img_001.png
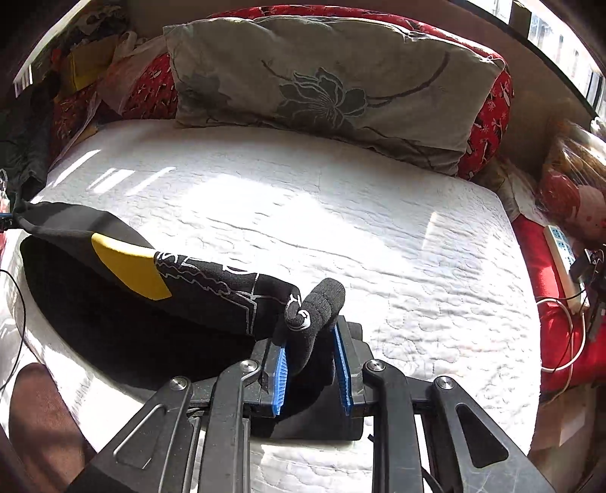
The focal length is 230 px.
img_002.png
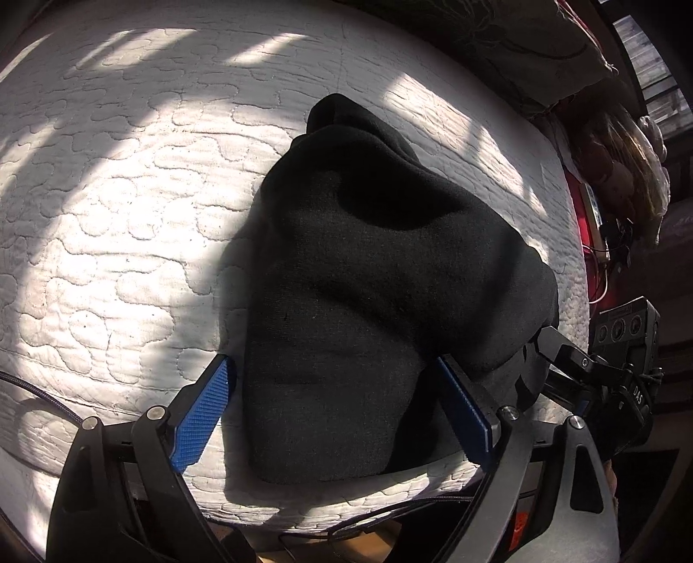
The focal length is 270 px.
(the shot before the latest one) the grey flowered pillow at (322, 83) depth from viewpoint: 300 millimeters
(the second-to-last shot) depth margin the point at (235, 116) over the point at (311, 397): 252 millimeters
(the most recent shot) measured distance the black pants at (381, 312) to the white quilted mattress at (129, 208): 116 millimeters
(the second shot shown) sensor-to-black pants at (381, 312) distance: 92 millimeters
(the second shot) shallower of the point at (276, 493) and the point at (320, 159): The point at (320, 159)
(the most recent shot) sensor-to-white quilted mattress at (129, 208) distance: 89 millimeters
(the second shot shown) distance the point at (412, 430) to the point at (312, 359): 55 millimeters
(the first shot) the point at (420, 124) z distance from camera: 307 millimeters
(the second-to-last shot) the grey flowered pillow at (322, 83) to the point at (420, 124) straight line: 174 millimeters
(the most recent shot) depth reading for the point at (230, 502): 101 millimeters
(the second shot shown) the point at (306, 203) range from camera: 86 millimeters
